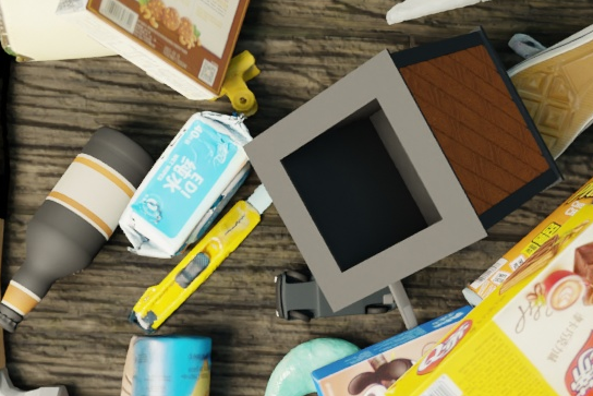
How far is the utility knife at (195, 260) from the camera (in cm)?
86.7
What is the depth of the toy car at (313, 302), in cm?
85.9
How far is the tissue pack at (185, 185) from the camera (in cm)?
82.4
